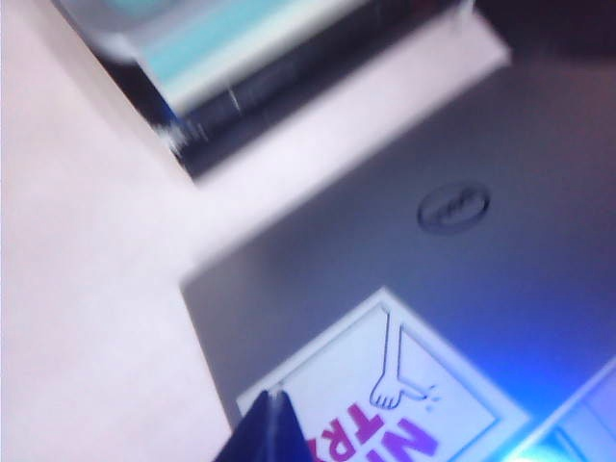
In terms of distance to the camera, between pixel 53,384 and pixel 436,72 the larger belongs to pixel 436,72.
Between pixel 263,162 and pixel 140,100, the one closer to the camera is pixel 140,100.
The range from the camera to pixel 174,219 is 33.2 cm.
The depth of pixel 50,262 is 31.8 cm.
